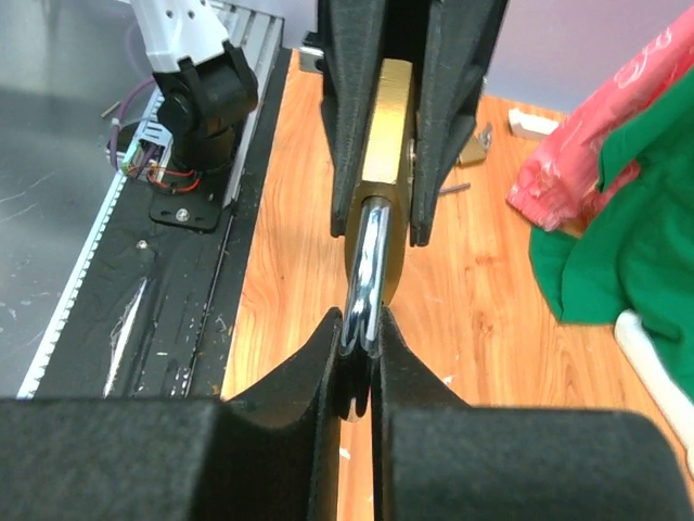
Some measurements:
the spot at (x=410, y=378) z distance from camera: 3.5 inches
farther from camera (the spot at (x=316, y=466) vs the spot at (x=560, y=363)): the spot at (x=560, y=363)
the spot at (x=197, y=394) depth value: 17.3 inches
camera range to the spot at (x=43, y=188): 19.9 inches
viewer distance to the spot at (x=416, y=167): 5.3 inches
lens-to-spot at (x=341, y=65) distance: 5.6 inches
